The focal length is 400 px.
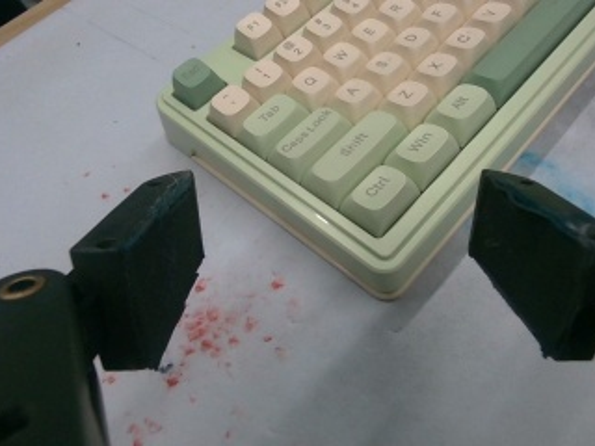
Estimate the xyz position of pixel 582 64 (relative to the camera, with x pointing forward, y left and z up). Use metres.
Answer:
(0.156, -0.115, 0.064)

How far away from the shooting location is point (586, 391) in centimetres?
11.2

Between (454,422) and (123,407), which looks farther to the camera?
(123,407)

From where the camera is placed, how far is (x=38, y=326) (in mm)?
64

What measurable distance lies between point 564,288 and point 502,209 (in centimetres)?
2.3

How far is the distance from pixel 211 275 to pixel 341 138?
2.97 inches

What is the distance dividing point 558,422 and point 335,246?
3.24 inches

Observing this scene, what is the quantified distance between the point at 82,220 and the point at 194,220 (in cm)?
12.5

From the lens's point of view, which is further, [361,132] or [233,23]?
[233,23]

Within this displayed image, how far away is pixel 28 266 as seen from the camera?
19.3 centimetres

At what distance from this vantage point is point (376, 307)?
5.54 inches

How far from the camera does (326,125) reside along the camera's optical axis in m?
0.151

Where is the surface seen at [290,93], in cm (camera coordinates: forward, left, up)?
(16.8, 0.2, 5.4)

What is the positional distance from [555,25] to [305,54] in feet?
0.328

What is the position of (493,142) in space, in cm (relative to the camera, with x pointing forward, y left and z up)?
(14.0, -7.0, 2.9)

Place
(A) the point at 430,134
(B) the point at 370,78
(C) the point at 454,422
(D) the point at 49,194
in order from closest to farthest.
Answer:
1. (C) the point at 454,422
2. (A) the point at 430,134
3. (B) the point at 370,78
4. (D) the point at 49,194

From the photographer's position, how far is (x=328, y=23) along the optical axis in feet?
0.589

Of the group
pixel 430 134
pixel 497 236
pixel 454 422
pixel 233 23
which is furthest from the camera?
pixel 233 23

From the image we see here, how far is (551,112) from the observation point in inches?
6.13

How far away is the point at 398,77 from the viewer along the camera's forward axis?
0.160 meters

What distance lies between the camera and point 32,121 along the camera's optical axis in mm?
261

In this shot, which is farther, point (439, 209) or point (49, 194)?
point (49, 194)

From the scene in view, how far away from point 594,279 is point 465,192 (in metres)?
0.068
